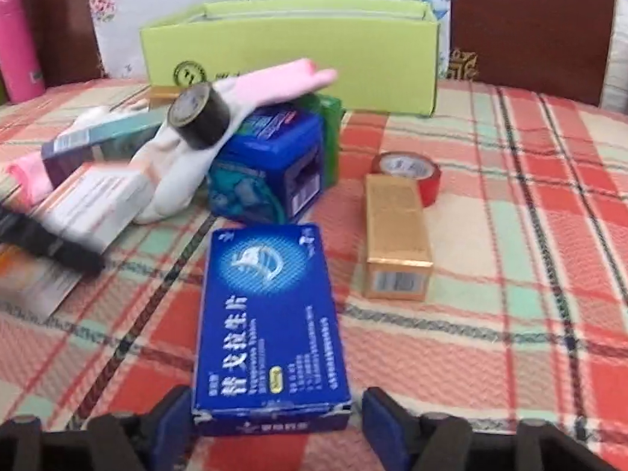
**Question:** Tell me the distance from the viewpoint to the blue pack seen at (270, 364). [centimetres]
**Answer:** 16.5 cm

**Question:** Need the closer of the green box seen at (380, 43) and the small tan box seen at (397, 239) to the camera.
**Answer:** The small tan box

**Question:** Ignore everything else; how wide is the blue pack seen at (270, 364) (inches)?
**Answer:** 2.2 in

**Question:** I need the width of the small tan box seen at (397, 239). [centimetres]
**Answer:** 3.1 cm

